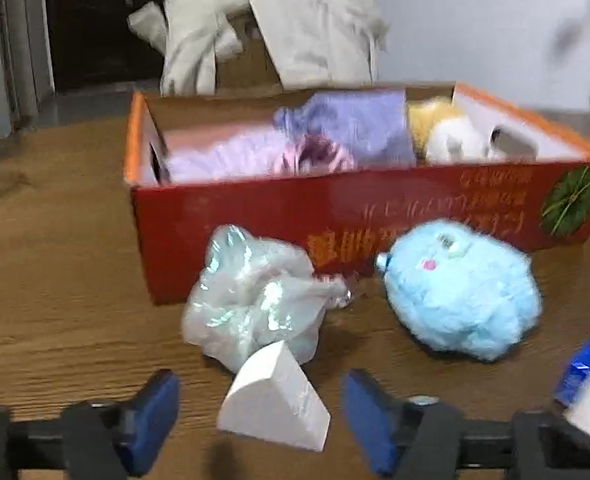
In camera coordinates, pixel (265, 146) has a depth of 357 mm.
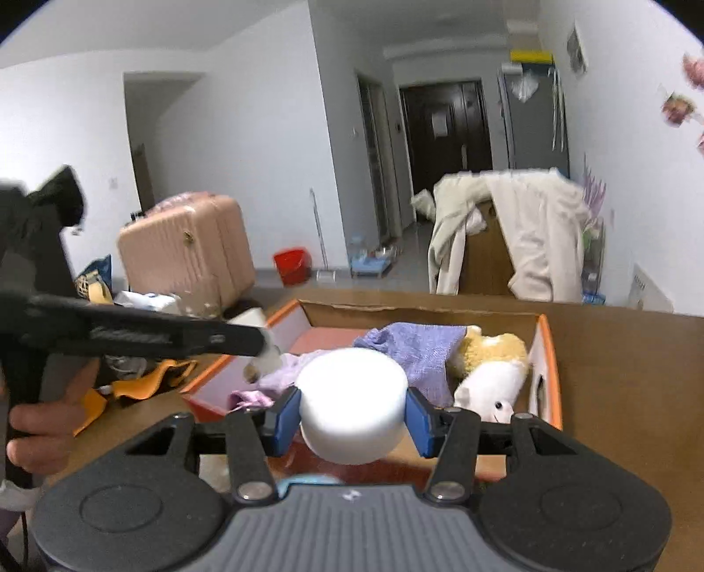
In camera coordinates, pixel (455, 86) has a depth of 3479 mm.
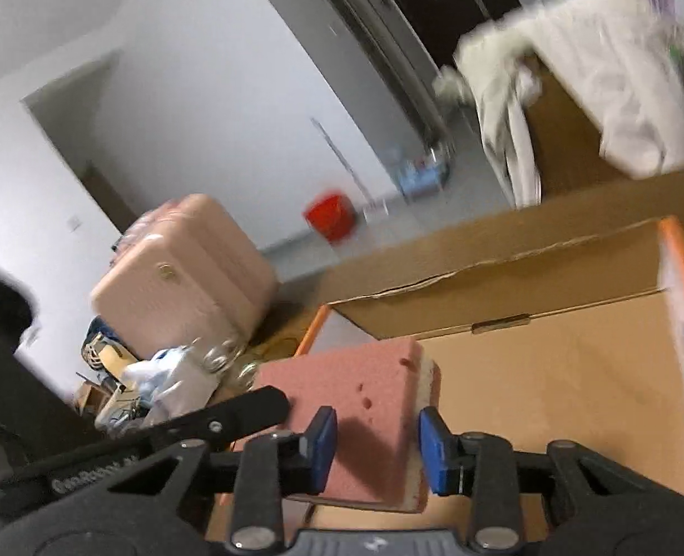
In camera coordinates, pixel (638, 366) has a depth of 228 mm.
